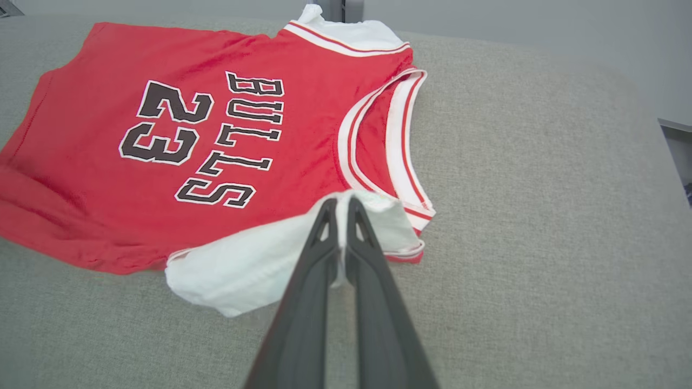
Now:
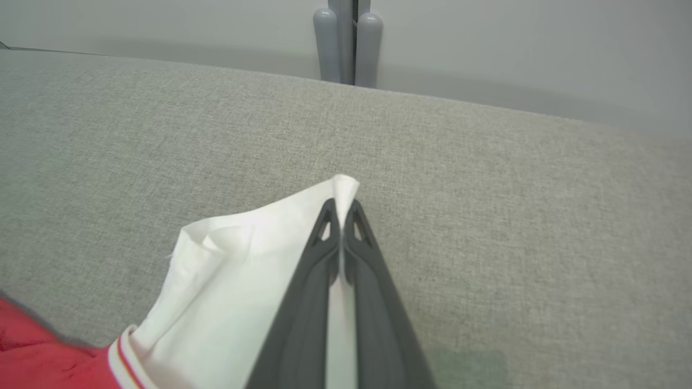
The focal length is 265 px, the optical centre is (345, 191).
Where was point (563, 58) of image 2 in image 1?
[494, 22]
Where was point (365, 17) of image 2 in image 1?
out of view
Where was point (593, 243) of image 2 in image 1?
[471, 79]
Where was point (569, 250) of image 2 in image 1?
[458, 82]
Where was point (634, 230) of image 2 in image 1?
[495, 75]
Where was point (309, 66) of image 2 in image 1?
hidden
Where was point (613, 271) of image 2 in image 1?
[480, 89]
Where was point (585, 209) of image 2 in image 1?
[469, 67]
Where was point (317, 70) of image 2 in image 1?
hidden
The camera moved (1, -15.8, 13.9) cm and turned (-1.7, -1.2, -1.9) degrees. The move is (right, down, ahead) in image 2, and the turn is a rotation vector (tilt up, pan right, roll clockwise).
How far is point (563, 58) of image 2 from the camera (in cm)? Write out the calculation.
In image 1: (494, 22)
Lens distortion: too large to triangulate
Depth ~ 37.4 cm
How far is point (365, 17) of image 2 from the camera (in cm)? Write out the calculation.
In image 1: out of view, so can't triangulate
Depth ~ 39.1 cm
